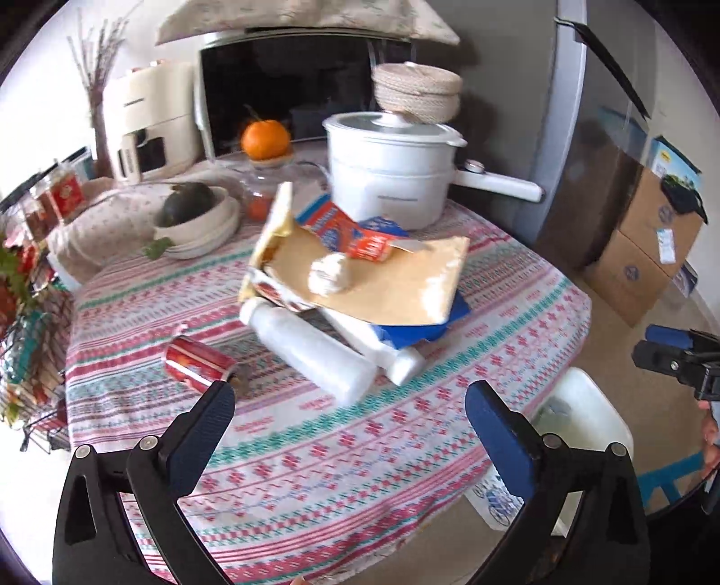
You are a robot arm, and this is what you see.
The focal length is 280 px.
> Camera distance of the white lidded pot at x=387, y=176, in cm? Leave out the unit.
38
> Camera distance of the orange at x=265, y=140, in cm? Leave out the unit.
37
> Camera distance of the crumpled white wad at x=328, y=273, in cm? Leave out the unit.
25
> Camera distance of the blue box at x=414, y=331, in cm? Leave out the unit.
24
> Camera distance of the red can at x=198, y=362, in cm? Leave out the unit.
23
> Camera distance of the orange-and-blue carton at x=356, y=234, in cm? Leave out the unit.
32
